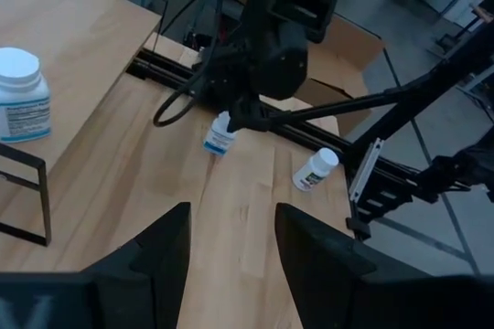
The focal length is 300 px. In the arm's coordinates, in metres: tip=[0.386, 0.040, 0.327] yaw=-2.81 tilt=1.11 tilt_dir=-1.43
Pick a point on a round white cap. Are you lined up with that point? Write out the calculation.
Round white cap: at (12, 65)
Where the gripper would land if lowered straight down: below the picture
Gap right in the picture ≈ -0.155 m
Gap up in the picture ≈ 0.168 m
Picture right, in the arm's axes = (cos(yaw), sin(yaw)) = (cos(-2.81), sin(-2.81)) = (-0.946, -0.326)
Picture up, in the arm's axes = (-sin(yaw), cos(yaw)) = (0.326, -0.946)
Move = gap right × picture right + gap up × picture up = -0.155 × (-0.946, -0.326) + 0.168 × (0.326, -0.946) = (0.201, -0.108) m
Target = tip + move = (0.386, 0.040) + (0.201, -0.108) = (0.587, -0.068) m
Length of the move = √(0.201² + (-0.108)²) = 0.228 m
Lined up (within 0.02 m)? 0.228 ≥ 0.02, so no
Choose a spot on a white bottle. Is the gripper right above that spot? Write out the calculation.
White bottle: at (16, 90)
Where the gripper would land if lowered straight down: below the picture
Gap right in the picture ≈ -0.148 m
Gap up in the picture ≈ 0.157 m
Picture right, in the arm's axes = (cos(yaw), sin(yaw)) = (cos(-2.81), sin(-2.81)) = (-0.946, -0.326)
Picture up, in the arm's axes = (-sin(yaw), cos(yaw)) = (0.326, -0.946)
Move = gap right × picture right + gap up × picture up = -0.148 × (-0.946, -0.326) + 0.157 × (0.326, -0.946) = (0.191, -0.100) m
Target = tip + move = (0.386, 0.040) + (0.191, -0.100) = (0.577, -0.060) m
Length of the move = √(0.191² + (-0.100)²) = 0.216 m
Lined up (within 0.02 m)? 0.216 ≥ 0.02, so no
